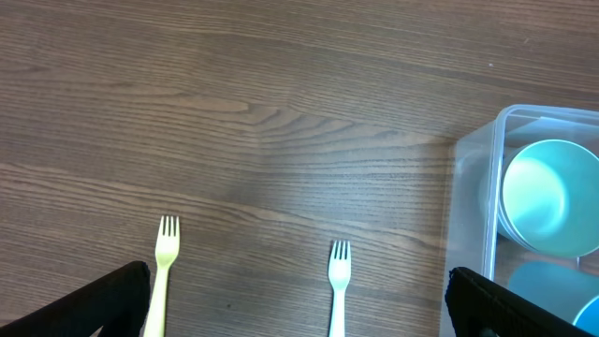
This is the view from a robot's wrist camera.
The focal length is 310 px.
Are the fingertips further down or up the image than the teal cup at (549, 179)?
Down.

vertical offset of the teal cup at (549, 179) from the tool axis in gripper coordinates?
9.2 centimeters down.

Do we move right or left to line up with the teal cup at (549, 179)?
Right.

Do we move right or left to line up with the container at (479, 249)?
Right.

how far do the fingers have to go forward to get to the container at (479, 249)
14.9 centimeters.

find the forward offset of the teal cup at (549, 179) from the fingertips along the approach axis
23.9 centimeters.

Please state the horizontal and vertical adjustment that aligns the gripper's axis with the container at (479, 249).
16.7 centimeters right / 11.8 centimeters down.

